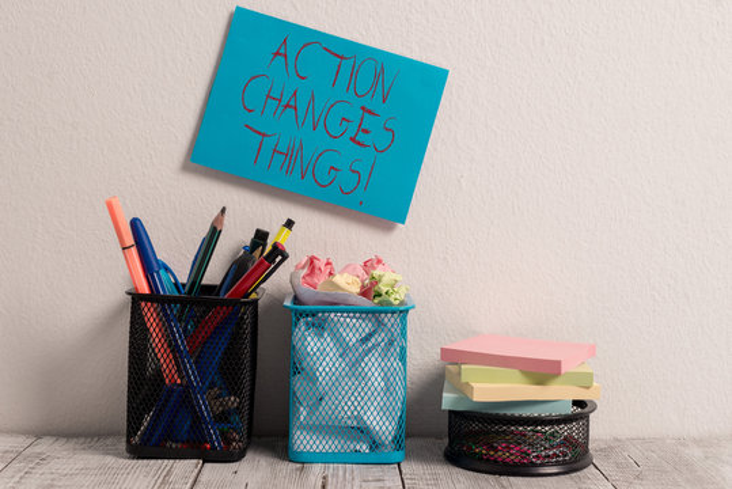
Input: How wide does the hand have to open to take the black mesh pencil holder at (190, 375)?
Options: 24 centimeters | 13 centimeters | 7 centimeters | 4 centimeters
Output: 7 centimeters
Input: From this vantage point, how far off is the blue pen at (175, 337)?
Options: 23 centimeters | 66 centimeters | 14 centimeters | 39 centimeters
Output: 66 centimeters
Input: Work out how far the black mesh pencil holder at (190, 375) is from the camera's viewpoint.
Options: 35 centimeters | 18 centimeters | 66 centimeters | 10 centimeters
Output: 66 centimeters
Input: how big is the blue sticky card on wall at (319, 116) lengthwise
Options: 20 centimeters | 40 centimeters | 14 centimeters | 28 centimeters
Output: 14 centimeters
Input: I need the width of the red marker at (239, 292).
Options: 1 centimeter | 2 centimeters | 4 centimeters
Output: 1 centimeter
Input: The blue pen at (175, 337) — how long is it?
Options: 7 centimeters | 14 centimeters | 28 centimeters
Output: 14 centimeters
